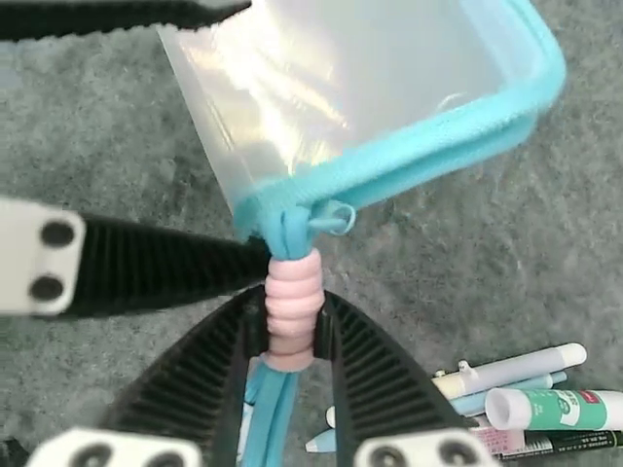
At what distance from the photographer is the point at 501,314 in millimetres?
239

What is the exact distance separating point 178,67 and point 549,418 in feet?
0.83

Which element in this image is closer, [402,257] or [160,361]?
[160,361]

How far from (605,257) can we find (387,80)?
0.16 m

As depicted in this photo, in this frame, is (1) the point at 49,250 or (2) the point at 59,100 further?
(2) the point at 59,100

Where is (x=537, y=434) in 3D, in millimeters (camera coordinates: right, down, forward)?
(119, 110, 241)

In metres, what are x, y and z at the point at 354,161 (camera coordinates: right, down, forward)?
(0.011, -0.024, 0.146)

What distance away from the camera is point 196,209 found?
0.728ft

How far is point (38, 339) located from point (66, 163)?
0.09 meters

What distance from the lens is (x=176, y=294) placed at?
0.12m

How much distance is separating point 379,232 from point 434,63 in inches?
3.46

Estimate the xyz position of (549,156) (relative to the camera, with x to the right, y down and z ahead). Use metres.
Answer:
(0.125, -0.042, 0.241)

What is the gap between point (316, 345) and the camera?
0.13 metres

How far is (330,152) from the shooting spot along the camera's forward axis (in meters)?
0.21

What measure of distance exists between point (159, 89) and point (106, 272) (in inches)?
5.61

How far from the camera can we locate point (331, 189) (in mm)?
140

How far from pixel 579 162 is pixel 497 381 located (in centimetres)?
12.8

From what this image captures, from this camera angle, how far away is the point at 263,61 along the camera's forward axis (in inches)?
8.47

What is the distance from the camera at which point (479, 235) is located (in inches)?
9.31

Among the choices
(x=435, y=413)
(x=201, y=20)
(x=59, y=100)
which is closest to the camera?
(x=435, y=413)

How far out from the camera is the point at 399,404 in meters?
0.09

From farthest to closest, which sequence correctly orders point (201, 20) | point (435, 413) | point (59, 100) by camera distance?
point (59, 100) → point (201, 20) → point (435, 413)
